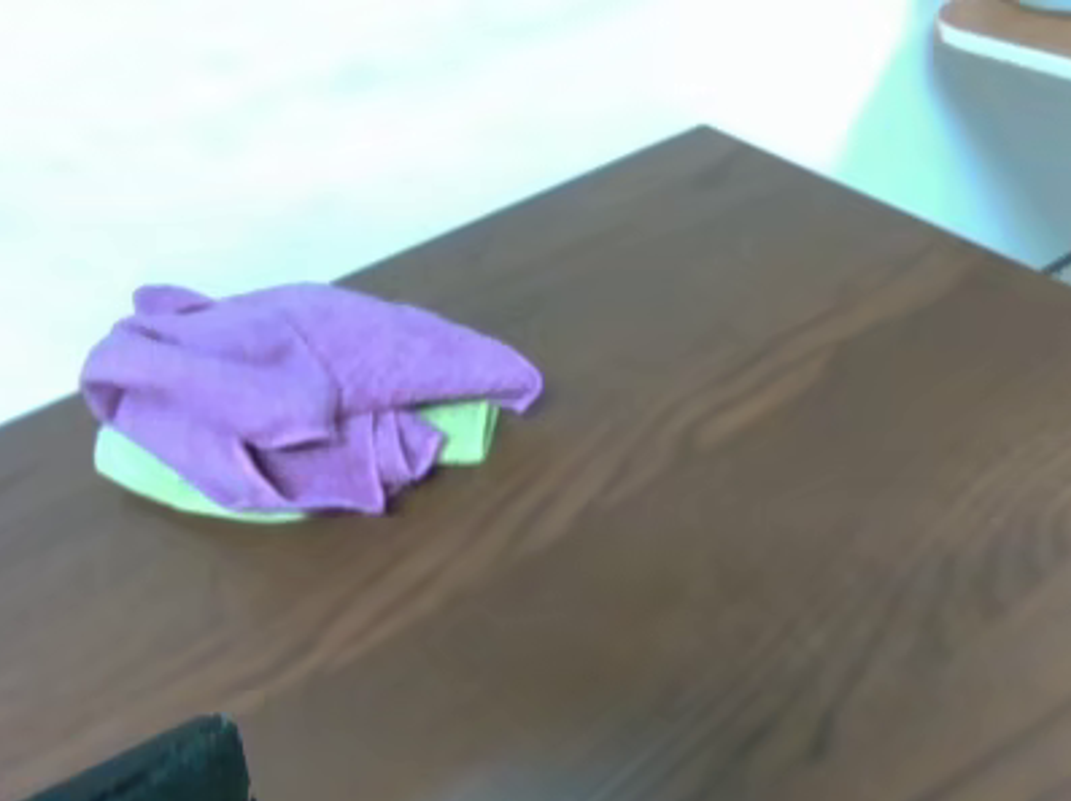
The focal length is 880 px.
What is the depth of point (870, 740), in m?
0.361
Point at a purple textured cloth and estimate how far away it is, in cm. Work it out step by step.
Location: (263, 387)
Endpoints: (84, 392), (529, 402)
Size in the image = √((529 - 84)² + (402 - 392)²) = 445 px
Physical size ≈ 22.9 cm
Depth = focal length · physical size / size in the image = 880 · 22.9 / 445 = 45.3 cm
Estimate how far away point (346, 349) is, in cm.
48.2
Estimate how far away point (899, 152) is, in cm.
100.9
